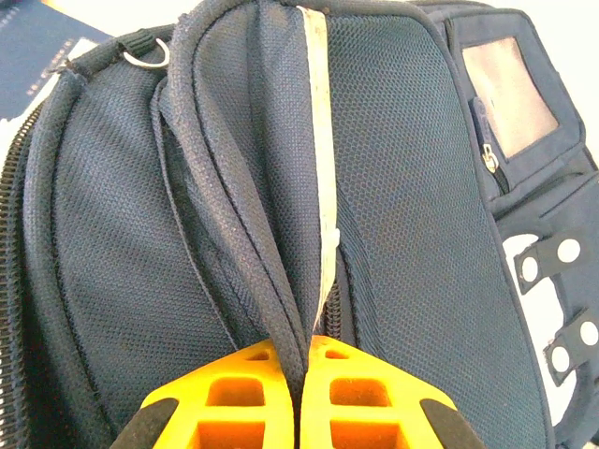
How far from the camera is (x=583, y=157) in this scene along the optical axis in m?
0.350

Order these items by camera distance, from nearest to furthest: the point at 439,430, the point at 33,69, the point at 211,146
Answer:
1. the point at 439,430
2. the point at 211,146
3. the point at 33,69

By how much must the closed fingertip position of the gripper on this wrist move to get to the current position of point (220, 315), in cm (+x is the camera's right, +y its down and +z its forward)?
(-2.1, -0.9, 0.2)

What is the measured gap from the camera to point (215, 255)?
0.316 feet

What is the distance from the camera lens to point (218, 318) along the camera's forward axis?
0.315ft

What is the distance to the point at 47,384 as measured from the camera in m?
0.087

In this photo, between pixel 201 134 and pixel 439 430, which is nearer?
pixel 439 430

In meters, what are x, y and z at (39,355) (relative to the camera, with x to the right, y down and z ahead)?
(-0.061, 0.032, 0.087)

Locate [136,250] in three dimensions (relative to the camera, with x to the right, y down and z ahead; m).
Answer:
(-0.041, 0.007, 0.094)

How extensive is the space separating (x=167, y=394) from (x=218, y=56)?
0.247 ft

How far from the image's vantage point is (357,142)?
113 millimetres

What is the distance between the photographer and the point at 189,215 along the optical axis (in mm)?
96

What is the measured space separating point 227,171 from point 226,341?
0.047 m

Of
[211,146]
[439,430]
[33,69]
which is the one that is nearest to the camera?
[439,430]

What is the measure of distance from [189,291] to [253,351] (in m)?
0.025

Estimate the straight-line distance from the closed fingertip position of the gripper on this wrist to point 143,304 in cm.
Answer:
4.2

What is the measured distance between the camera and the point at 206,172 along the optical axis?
0.247 feet

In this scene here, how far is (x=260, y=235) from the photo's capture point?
0.077 meters

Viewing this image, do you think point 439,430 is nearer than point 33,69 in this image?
Yes

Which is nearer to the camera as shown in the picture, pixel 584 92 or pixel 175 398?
pixel 175 398

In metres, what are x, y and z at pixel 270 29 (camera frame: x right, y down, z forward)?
(-0.007, -0.052, 0.098)

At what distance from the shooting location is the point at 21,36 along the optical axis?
0.335 m

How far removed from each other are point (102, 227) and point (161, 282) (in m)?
0.020

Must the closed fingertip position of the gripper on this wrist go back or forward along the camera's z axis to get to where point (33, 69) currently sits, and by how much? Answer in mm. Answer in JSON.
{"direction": "forward", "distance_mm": 235}

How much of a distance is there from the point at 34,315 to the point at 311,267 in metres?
0.067

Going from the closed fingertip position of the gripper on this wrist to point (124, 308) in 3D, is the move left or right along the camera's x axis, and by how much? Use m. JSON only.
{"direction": "left", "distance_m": 0.045}
